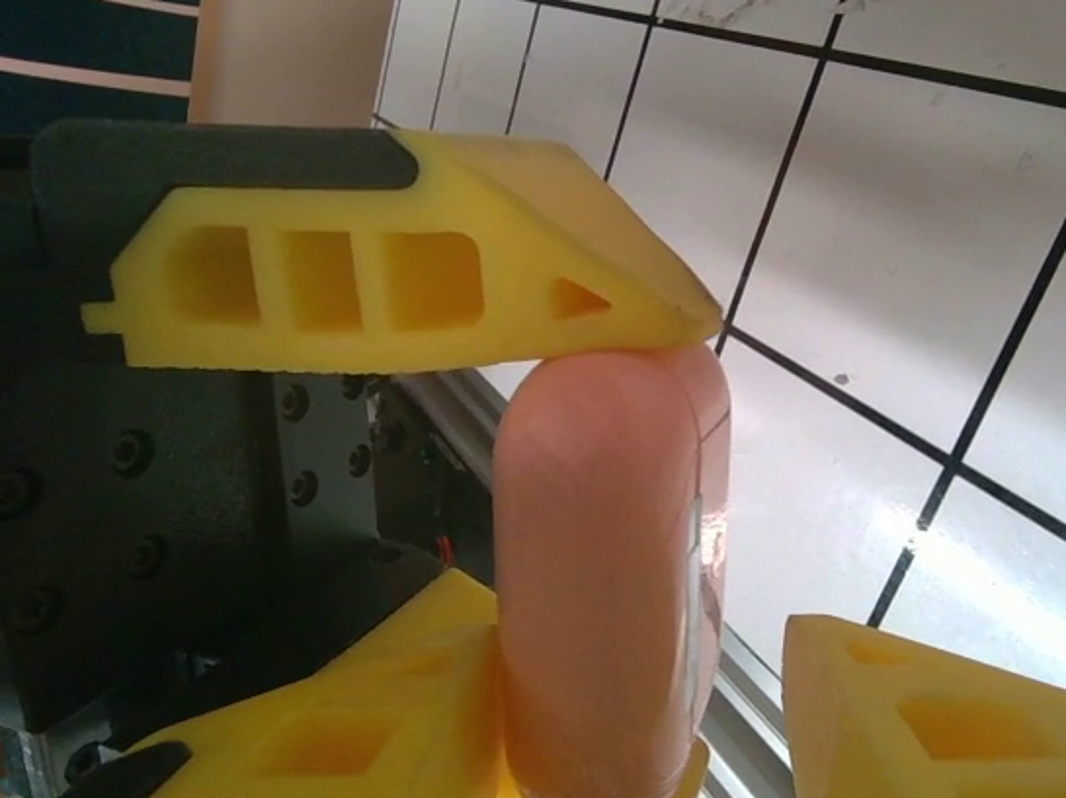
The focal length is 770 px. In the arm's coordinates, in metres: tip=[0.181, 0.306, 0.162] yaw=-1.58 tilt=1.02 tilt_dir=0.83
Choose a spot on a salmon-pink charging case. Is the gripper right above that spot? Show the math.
Salmon-pink charging case: pixel (614, 439)
Spot straight below the gripper: (641, 659)
Gap right in the image ≈ 0.014 m (measured parallel to the ground, though from here the point appears left of the landing spot)
Gap up in the image ≈ 0.025 m
Image right, in the arm's axes = (cos(yaw), sin(yaw)) = (cos(-1.58), sin(-1.58)) = (-0.009, -1.000)
Image up, in the arm's axes = (-sin(yaw), cos(yaw)) = (1.000, -0.009)
Move = gap right · image right + gap up · image up = 0.014 · (-0.009, -1.000) + 0.025 · (1.000, -0.009) = (0.025, -0.014) m
New position = tip + move = (0.181, 0.306) + (0.025, -0.014) = (0.206, 0.292) m
Length of the move = √(0.025² + (-0.014)²) = 0.029 m
Lined up (within 0.02 m)? 0.029 ≥ 0.02, so no
